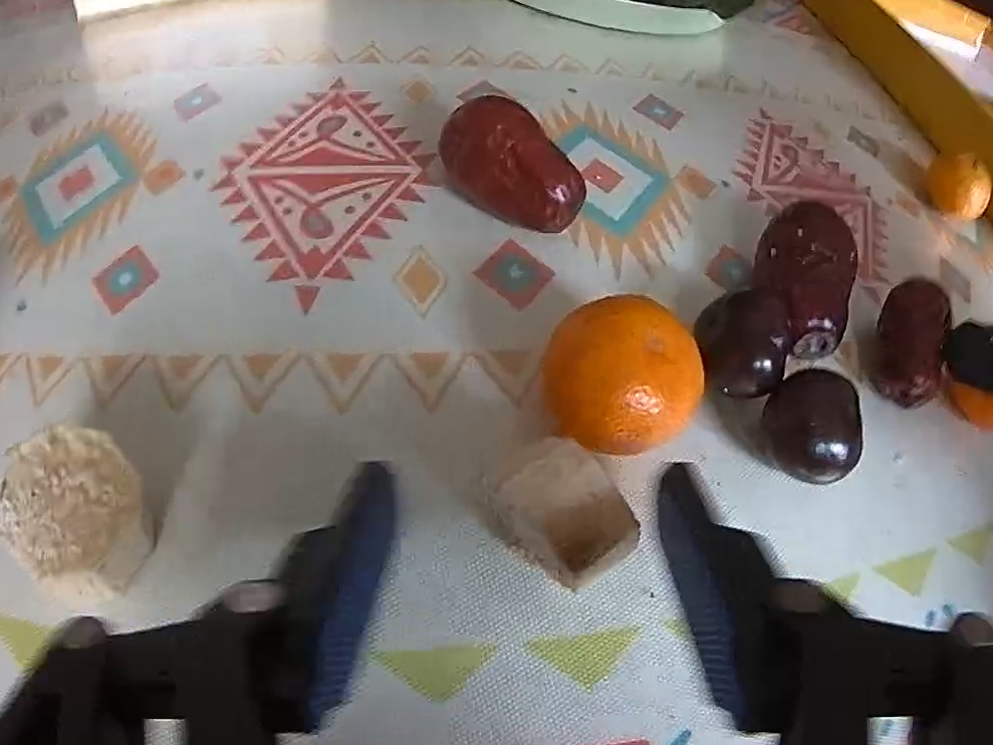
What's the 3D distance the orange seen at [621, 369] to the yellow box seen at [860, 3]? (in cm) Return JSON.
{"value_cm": 35.0}

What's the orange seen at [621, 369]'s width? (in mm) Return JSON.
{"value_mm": 34}

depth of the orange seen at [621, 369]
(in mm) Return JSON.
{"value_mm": 123}

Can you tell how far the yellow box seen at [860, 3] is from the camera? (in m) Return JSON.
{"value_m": 0.320}

